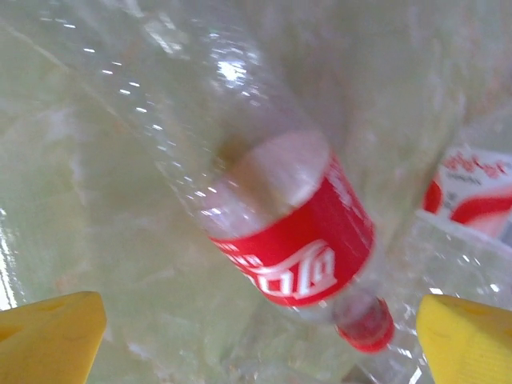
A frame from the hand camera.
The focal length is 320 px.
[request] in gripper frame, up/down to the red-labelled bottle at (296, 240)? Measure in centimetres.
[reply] up 0.4 centimeters
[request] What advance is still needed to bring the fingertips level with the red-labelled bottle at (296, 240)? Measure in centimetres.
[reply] 1.9 centimeters
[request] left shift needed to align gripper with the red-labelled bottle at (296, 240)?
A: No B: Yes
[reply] A
